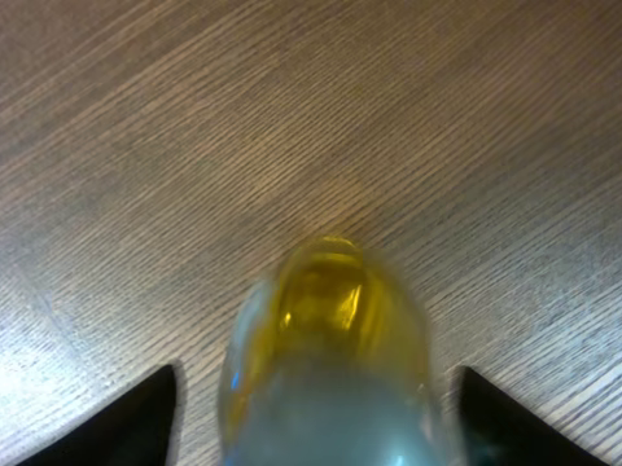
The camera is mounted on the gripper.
front-most of the surface at (502, 423), the surface at (375, 260)	the surface at (502, 423)
measured depth of the surface at (138, 284)	208 millimeters
range to the surface at (542, 275)	209 millimeters
viewer distance to the surface at (179, 150)	208 millimeters
the surface at (115, 162) camera depth	208 millimeters
dist the surface at (179, 150) to the surface at (115, 162)	32 millimeters
dist the surface at (375, 260) to the surface at (542, 275)	85 millimeters
the surface at (7, 234) z-depth	208 millimeters
